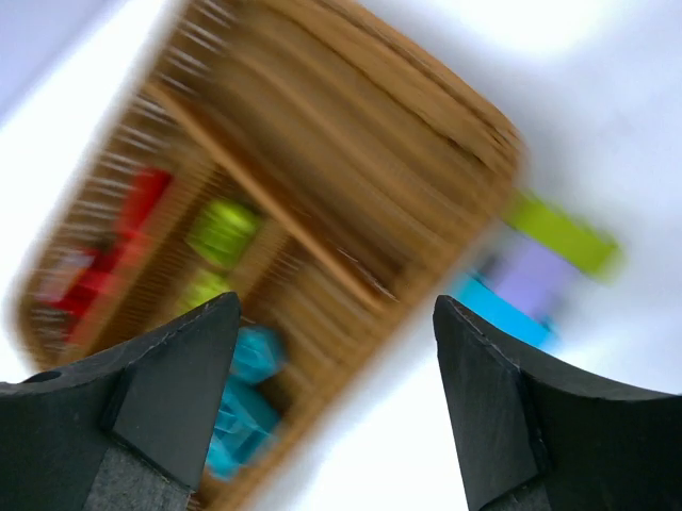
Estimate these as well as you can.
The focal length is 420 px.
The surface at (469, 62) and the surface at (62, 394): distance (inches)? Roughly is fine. It's about 12 inches.
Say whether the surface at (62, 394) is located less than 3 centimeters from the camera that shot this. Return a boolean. False
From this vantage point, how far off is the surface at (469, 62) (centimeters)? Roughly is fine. Looks like 28 centimeters.
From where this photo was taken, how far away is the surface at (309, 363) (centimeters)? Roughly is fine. Estimated at 32 centimeters.
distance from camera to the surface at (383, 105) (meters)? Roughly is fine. Approximately 0.30 meters.
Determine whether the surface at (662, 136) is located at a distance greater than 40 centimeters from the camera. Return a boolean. False
